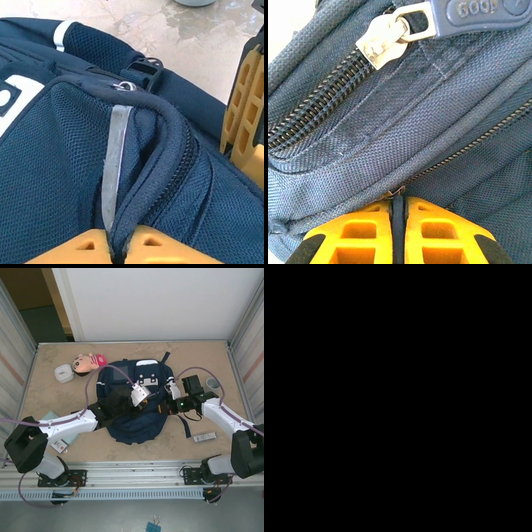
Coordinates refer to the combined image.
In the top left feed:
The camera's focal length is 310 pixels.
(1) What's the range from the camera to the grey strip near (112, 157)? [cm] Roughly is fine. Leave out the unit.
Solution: 11
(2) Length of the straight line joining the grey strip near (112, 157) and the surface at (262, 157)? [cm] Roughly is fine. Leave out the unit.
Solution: 5
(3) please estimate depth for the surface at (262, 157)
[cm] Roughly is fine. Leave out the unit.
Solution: 11
